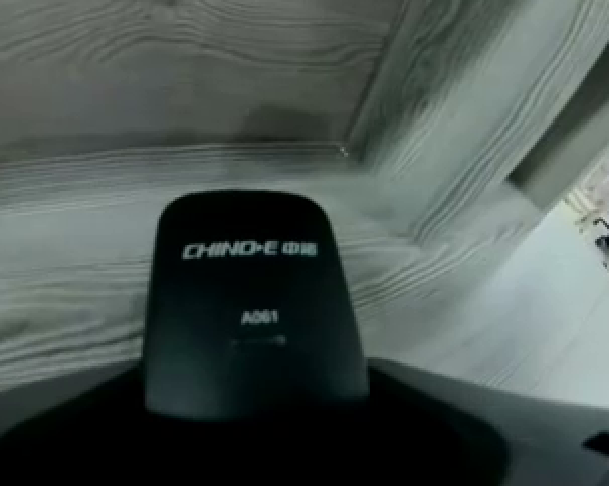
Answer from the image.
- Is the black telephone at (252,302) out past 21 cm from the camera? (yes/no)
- No
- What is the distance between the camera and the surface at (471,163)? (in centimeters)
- From the lens, the surface at (471,163) is about 17.8 cm away.
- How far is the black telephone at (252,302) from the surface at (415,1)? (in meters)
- A string stretched from the black telephone at (252,302) to the surface at (415,1) would measure 0.233 m.
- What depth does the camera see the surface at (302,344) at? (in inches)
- The surface at (302,344) has a depth from the camera of 3.3 in.
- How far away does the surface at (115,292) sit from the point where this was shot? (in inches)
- From where the picture was taken, the surface at (115,292) is about 5.3 in away.
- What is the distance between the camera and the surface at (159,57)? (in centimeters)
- The camera sees the surface at (159,57) at a depth of 15.6 cm.
